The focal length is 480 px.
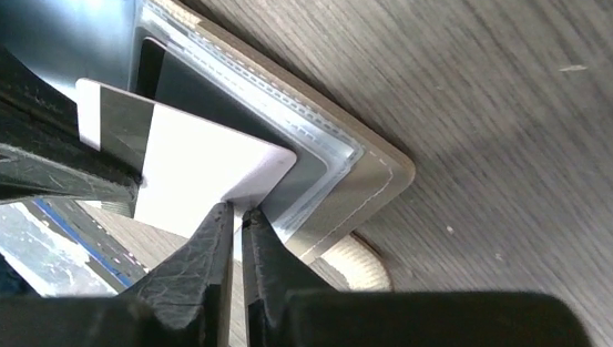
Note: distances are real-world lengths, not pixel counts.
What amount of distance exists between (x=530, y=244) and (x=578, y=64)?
0.04m

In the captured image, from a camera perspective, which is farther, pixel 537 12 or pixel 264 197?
pixel 264 197

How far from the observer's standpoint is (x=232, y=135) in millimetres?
119

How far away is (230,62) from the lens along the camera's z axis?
0.348ft

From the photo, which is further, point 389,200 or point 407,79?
point 389,200

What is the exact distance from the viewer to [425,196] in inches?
4.48

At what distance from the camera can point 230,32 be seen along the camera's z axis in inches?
4.17

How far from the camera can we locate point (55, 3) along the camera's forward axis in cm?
11.3

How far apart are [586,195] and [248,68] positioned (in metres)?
0.07

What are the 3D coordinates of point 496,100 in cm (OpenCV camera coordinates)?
(3.2, -1.3, 8.7)

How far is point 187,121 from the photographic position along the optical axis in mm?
117

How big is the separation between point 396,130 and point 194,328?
6.0 cm

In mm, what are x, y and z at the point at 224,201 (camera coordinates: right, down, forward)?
(-25, 8, 145)

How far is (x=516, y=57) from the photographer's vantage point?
79 mm

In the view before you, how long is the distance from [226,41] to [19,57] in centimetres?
7.5

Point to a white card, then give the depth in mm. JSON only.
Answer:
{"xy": [197, 163], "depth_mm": 131}

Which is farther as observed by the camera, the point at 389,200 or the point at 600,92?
the point at 389,200

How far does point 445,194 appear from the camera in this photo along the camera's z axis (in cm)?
11.0
